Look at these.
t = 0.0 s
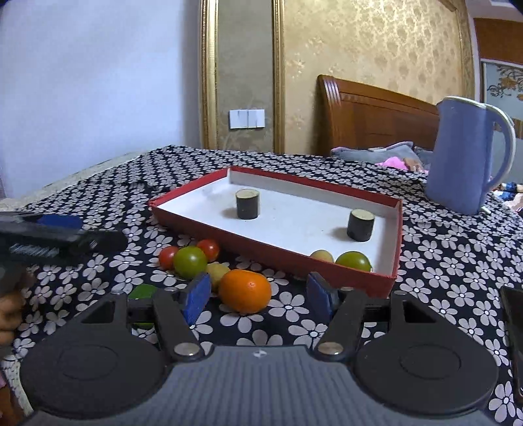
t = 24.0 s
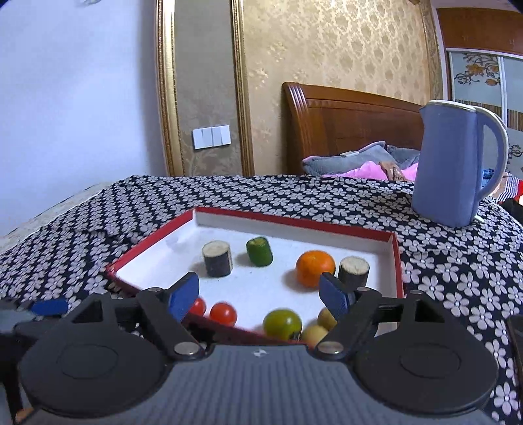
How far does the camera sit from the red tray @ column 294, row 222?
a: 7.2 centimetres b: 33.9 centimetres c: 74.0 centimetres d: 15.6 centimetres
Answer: b: 33.9 centimetres
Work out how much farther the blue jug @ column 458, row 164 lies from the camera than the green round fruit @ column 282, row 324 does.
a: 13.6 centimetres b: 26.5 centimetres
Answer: a: 13.6 centimetres
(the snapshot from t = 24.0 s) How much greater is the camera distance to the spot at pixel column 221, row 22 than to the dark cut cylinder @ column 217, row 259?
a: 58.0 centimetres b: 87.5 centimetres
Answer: a: 58.0 centimetres
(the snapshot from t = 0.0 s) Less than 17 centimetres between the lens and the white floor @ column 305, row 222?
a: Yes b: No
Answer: b: No
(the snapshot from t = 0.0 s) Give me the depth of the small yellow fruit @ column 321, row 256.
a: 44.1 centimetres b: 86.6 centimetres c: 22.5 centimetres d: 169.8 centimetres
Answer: c: 22.5 centimetres
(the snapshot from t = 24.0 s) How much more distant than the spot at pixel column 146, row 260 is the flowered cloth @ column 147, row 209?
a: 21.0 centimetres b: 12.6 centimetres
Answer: a: 21.0 centimetres
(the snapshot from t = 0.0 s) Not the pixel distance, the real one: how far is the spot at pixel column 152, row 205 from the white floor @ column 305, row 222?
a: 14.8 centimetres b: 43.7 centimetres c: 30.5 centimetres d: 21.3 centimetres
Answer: d: 21.3 centimetres
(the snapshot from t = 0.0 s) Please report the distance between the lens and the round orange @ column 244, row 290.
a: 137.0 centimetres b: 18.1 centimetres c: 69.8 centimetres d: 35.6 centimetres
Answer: b: 18.1 centimetres
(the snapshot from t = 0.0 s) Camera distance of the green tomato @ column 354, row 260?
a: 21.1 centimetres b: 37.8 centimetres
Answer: a: 21.1 centimetres
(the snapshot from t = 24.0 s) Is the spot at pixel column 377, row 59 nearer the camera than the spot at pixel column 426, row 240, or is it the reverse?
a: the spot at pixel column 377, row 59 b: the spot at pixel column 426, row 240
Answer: b: the spot at pixel column 426, row 240
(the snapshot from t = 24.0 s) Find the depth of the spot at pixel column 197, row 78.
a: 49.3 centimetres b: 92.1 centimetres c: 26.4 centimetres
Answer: b: 92.1 centimetres
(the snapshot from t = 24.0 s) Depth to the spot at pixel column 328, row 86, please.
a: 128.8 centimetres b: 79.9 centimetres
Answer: a: 128.8 centimetres
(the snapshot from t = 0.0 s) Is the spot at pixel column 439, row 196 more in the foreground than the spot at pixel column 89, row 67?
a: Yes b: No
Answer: a: Yes
